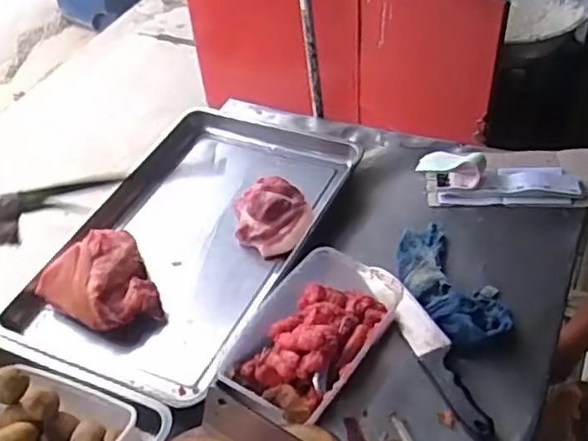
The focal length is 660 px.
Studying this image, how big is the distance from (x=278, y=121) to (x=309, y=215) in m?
0.343

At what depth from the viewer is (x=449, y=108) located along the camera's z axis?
6.109 feet

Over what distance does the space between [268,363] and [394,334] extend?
7.65 inches

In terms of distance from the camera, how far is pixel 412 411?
0.857 meters

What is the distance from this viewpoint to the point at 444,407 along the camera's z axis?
85.3cm

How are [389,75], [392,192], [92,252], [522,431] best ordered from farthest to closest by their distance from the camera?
[389,75]
[392,192]
[92,252]
[522,431]

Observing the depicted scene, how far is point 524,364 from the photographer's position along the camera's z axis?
35.05 inches

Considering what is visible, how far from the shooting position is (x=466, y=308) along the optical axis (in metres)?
0.910

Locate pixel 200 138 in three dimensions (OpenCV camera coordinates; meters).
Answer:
(-0.184, -0.162, 1.312)

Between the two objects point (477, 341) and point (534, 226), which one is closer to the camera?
point (477, 341)

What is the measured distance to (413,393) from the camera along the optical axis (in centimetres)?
87.8

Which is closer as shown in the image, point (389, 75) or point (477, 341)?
point (477, 341)

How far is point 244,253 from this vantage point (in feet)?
3.596

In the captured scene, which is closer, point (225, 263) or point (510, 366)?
point (510, 366)

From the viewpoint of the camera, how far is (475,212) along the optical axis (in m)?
1.103

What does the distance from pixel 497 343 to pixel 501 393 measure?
0.238ft

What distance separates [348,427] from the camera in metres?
0.868

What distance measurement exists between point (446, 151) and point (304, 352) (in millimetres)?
558

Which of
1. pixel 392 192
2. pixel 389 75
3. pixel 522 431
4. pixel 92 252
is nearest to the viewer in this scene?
pixel 522 431

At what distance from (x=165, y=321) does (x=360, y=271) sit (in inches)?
12.13

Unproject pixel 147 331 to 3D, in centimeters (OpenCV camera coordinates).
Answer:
(-22.2, 16.8, 100.2)

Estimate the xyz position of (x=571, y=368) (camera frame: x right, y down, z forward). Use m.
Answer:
(0.601, 0.321, 1.404)

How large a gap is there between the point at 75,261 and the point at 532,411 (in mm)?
695
